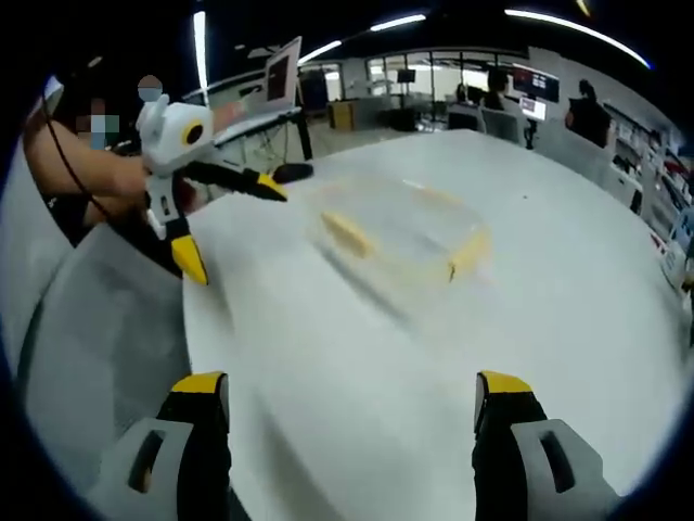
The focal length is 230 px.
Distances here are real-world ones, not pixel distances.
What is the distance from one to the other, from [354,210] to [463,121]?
13.160 feet

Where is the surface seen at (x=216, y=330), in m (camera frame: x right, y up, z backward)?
(-0.145, -0.069, -0.211)

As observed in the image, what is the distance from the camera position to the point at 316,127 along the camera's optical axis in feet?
15.376

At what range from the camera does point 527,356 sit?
14.8 cm

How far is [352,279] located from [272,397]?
143 mm

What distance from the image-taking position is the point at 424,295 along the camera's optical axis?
0.217 metres

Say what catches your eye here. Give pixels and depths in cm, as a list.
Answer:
- container [403, 230]: 29.8 cm

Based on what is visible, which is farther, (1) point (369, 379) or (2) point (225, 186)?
(2) point (225, 186)

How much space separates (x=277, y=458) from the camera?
120mm

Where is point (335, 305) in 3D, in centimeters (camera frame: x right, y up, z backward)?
(-1.4, -3.8, -22.2)

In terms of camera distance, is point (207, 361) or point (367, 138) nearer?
point (207, 361)

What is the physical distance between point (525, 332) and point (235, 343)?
283mm

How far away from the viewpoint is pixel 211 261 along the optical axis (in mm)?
302

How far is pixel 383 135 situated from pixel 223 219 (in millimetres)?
4118

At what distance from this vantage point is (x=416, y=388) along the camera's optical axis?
0.153 metres

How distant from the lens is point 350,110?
3820 mm

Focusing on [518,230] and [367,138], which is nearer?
[518,230]

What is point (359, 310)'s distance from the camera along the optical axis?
21.4 centimetres
